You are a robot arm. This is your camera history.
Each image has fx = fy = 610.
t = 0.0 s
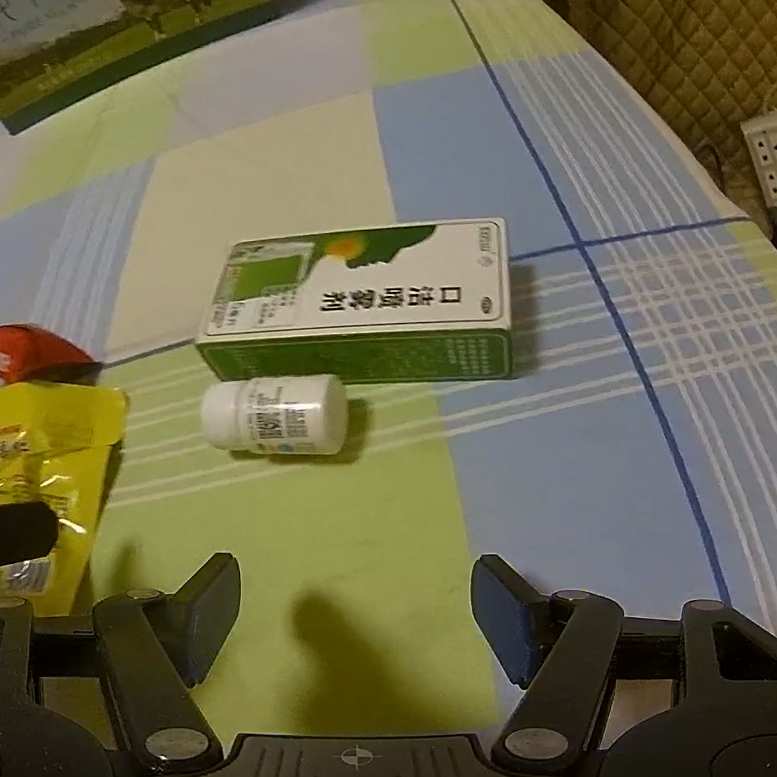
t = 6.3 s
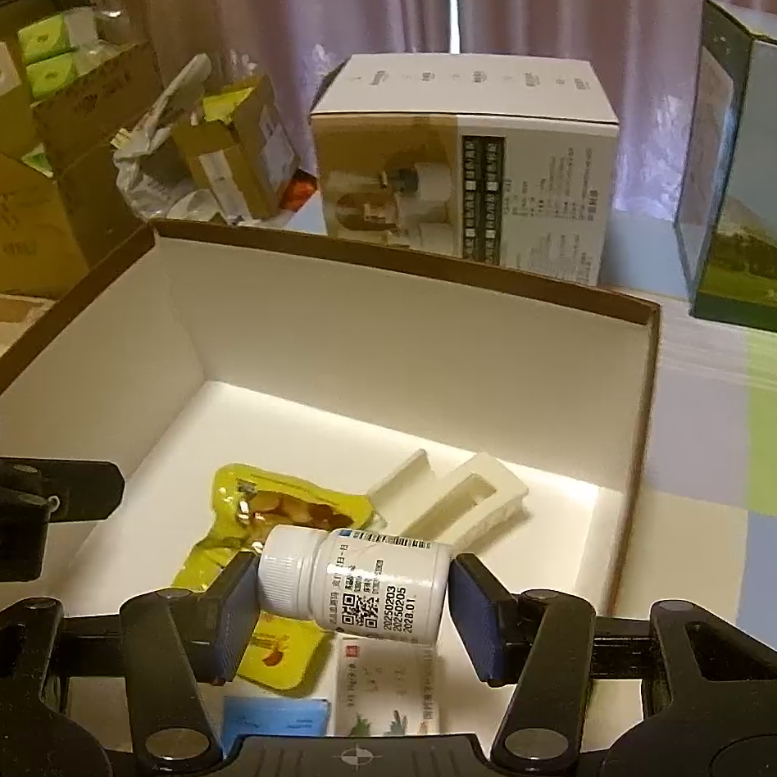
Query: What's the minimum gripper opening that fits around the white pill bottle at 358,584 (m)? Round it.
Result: About 0.02 m.
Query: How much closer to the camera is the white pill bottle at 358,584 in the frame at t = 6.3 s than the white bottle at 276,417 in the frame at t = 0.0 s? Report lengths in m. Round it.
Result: 0.07 m.
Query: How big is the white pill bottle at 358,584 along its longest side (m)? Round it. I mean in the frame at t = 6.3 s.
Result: About 0.04 m.
